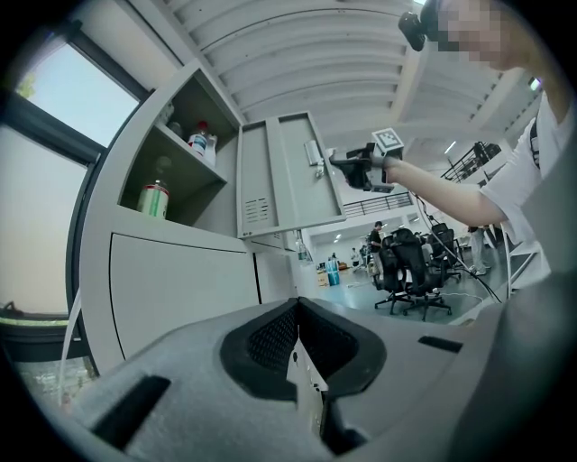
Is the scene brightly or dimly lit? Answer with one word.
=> Brightly
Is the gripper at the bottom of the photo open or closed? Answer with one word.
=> Open
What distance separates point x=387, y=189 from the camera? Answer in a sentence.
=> It's roughly 11.8 inches from the lens.
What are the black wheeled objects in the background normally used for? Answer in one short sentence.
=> They are office chairs, used for sitting on.
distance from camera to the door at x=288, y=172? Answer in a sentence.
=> I'd estimate 14.6 inches.
